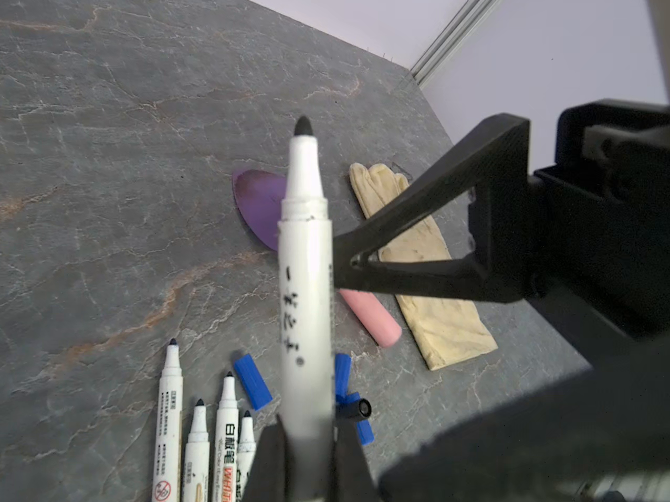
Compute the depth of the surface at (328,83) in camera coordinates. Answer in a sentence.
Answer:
The depth is 21 inches.
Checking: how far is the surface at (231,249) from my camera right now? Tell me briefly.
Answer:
12 inches or so.
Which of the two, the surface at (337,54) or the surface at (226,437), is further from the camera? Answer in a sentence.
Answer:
The surface at (337,54) is the more distant one.
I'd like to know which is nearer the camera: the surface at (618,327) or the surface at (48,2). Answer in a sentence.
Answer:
I'd say the surface at (618,327).
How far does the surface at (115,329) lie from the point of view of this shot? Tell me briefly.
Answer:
Maybe 8 inches.
